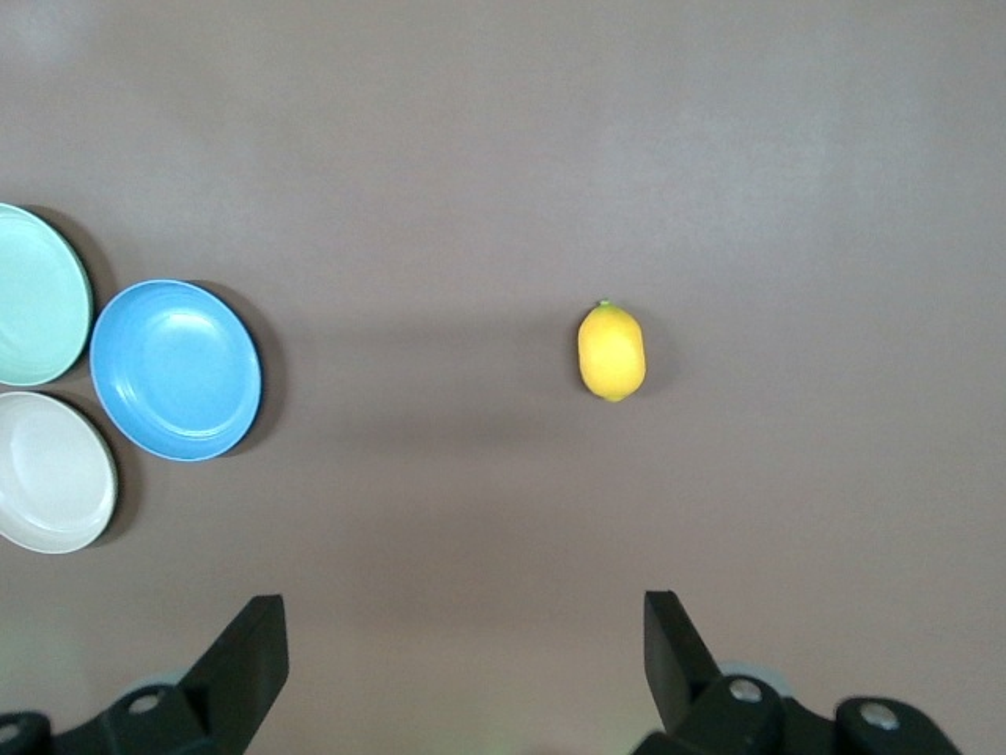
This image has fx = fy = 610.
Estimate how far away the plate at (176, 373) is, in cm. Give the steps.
Actual size ≈ 19.5 cm
Edges: (175, 280), (175, 460)
Size in pixels = 460 - 280 = 180 px
Distance from the camera = focal length · actual size / size in pixels = 610 · 19.5 / 180 = 66.1 cm
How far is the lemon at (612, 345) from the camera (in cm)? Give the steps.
Actual size ≈ 8.6 cm
Edges: (612, 304), (612, 400)
Size in pixels = 400 - 304 = 96 px
Distance from the camera = focal length · actual size / size in pixels = 610 · 8.6 / 96 = 54.6 cm
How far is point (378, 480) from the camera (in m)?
0.657
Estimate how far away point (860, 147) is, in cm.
51.9
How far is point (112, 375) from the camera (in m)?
0.657
